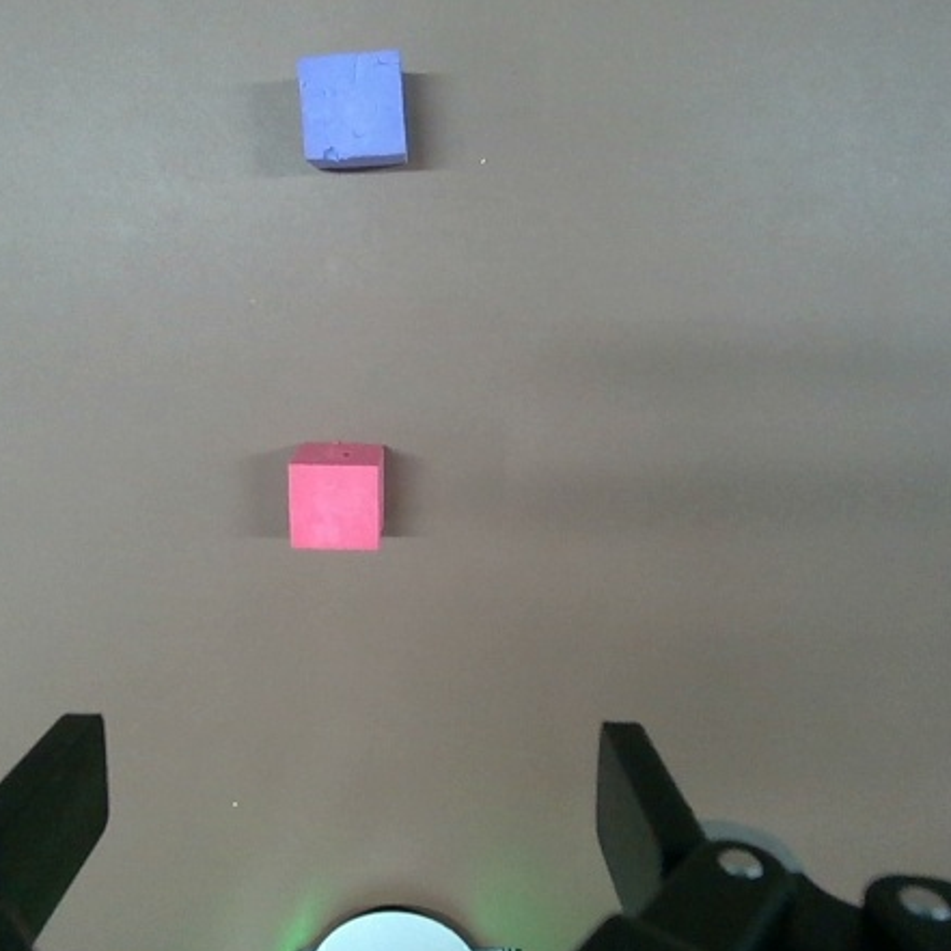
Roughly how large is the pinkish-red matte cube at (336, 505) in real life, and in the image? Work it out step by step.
Physical span ≈ 7.4 cm
Edges: (336, 443), (336, 548)
Span in the image = 548 − 443 = 105 px
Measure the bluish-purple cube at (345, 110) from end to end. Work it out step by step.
Physical span ≈ 5.9 cm
Edges: (303, 114), (402, 106)
Span in the image = √((402 − 303)² + (114 − 106)²) = 99 px
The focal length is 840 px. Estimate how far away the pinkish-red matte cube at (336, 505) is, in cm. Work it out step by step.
Depth = focal length × physical span ÷ span in the image = 840 × 7.4 ÷ 105 = 59.2 cm
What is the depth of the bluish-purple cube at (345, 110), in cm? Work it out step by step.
Depth = focal length × physical span ÷ span in the image = 840 × 5.9 ÷ 99 = 50.1 cm
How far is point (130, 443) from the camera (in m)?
0.609
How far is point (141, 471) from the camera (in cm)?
61.4
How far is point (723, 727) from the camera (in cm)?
64.9
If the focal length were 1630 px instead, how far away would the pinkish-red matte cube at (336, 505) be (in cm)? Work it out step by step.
Depth = focal length × physical span ÷ span in the image = 1630 × 7.4 ÷ 105 = 114.9 cm
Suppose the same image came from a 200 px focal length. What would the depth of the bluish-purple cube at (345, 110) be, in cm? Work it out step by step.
Depth = focal length × physical span ÷ span in the image = 200 × 5.9 ÷ 99 = 11.9 cm
